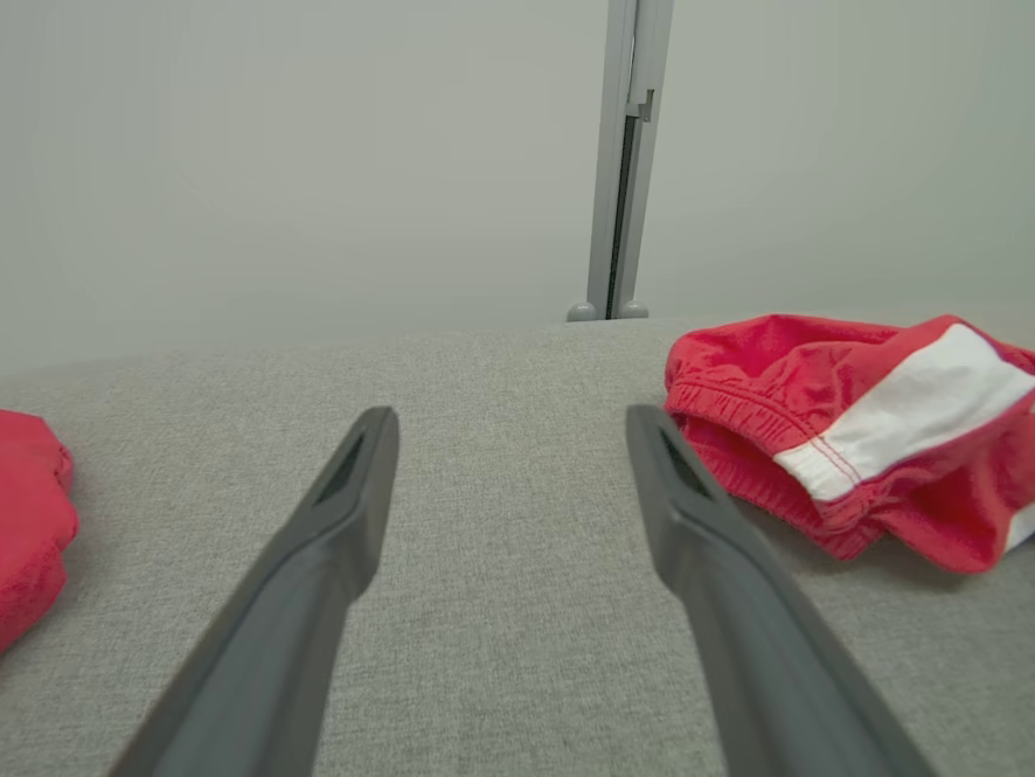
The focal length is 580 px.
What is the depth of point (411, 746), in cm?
17.2
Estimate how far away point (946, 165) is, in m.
0.733
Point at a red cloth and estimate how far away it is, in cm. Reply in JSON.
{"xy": [917, 434], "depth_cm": 19.6}
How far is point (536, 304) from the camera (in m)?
0.763
